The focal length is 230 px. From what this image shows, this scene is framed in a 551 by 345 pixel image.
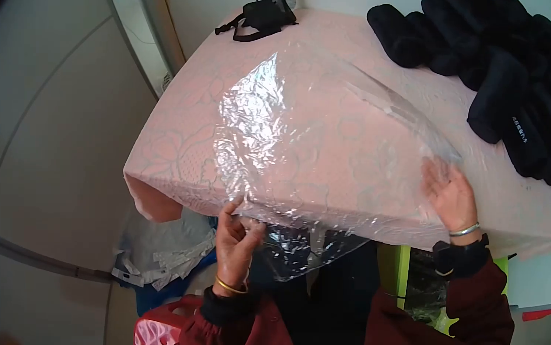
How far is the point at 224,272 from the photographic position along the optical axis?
31.6 centimetres

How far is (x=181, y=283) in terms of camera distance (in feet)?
2.97

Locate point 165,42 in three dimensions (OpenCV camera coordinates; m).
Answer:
(-0.595, -0.693, 0.954)

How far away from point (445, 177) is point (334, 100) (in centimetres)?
28.0

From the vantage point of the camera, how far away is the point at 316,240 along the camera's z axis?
334 millimetres

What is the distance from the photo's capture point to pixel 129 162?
42.0 centimetres

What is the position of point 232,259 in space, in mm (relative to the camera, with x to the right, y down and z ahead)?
(-65, 129, 316)

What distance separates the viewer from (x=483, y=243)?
0.24m

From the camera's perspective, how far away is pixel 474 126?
1.337ft

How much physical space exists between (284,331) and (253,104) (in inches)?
13.02

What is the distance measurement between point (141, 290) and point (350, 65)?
1256mm

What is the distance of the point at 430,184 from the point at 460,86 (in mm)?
475

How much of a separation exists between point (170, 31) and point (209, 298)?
3.775 ft

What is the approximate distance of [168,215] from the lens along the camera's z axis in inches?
22.77

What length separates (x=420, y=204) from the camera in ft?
1.11

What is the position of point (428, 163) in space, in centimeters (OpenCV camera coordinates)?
(27.4, -2.2, 34.0)

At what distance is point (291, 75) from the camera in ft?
1.67

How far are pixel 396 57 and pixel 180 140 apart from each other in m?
0.59
